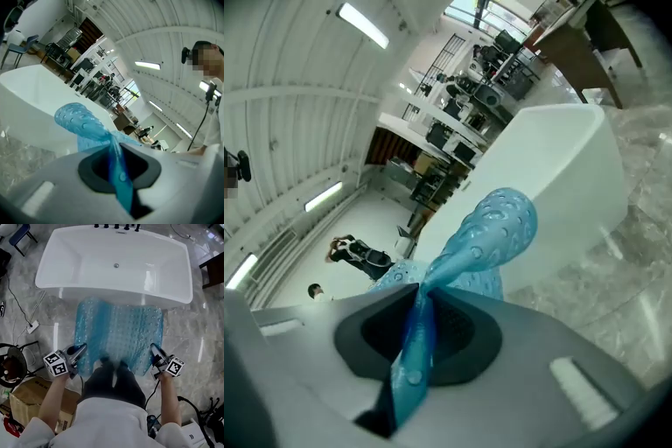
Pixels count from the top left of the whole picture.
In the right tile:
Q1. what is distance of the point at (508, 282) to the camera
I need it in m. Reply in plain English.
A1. From the viewpoint of this photo, the point at (508, 282) is 0.79 m away.

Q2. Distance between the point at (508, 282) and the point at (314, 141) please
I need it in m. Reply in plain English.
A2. The distance separating the point at (508, 282) and the point at (314, 141) is roughly 3.49 m.

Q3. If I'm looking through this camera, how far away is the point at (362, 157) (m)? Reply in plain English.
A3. From the viewpoint of this photo, the point at (362, 157) is 3.28 m away.

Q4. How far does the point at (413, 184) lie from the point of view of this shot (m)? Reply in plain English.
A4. The point at (413, 184) appears at a camera distance of 4.13 m.

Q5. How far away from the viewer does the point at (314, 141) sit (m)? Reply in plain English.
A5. From the lens, the point at (314, 141) is about 1.45 m away.

